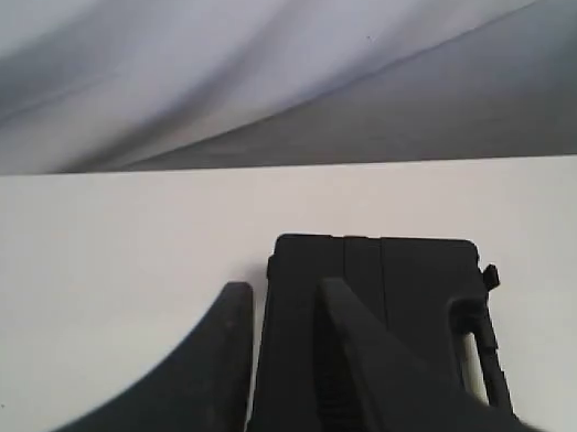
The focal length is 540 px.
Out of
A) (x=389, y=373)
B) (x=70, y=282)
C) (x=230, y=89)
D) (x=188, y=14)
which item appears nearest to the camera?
(x=389, y=373)

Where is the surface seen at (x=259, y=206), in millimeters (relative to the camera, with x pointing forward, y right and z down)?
(702, -37, -12)

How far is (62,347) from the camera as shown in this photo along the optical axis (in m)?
0.560

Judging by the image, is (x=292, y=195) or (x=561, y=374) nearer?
(x=561, y=374)

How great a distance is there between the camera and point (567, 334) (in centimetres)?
55.7

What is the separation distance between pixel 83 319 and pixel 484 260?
449 millimetres

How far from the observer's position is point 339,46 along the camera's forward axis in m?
0.904

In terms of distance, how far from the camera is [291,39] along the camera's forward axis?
88.8cm

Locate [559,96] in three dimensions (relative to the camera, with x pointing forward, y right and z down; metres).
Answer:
(1.005, 0.496, -0.219)

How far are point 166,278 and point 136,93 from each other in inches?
17.46

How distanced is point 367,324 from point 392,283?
17.73 inches

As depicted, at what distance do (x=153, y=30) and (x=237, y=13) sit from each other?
0.451ft

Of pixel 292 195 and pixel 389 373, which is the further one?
pixel 292 195

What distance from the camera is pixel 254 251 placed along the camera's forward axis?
0.647m

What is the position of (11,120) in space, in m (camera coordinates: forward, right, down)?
(0.963, -0.494, -0.170)

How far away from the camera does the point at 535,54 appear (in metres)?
0.941

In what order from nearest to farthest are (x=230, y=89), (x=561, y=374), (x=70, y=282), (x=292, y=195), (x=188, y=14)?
(x=561, y=374)
(x=70, y=282)
(x=292, y=195)
(x=188, y=14)
(x=230, y=89)

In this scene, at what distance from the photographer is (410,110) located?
1009 millimetres

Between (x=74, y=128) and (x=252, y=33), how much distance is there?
37.4 centimetres

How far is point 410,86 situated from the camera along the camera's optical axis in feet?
3.178

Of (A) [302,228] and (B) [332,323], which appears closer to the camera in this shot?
(B) [332,323]

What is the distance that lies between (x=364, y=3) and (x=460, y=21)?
0.164m

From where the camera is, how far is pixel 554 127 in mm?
1054
